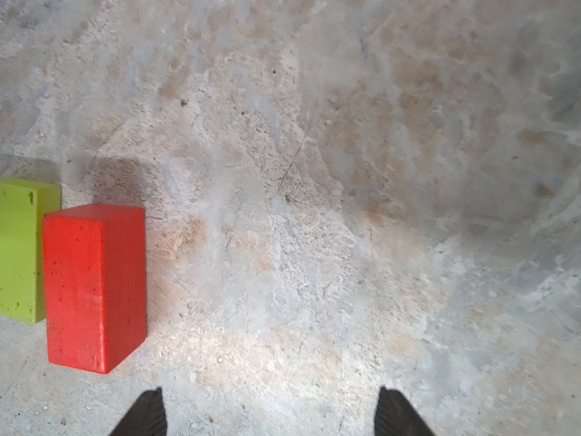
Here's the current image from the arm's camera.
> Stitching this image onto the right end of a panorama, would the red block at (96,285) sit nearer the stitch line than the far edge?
Yes
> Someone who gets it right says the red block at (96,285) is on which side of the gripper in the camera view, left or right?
Left
